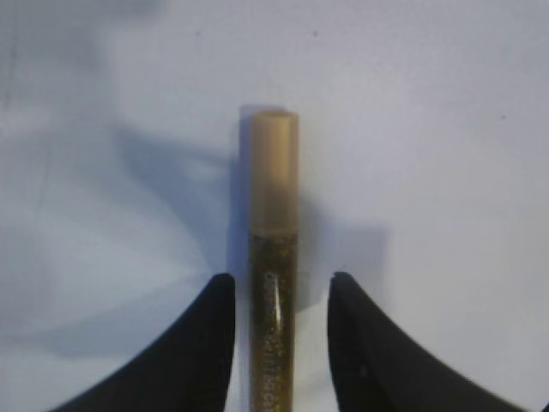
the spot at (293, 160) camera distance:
105 mm.
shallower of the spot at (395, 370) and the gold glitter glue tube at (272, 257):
The spot at (395, 370).
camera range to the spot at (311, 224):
121 mm.
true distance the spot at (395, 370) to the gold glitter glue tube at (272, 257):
45 mm.
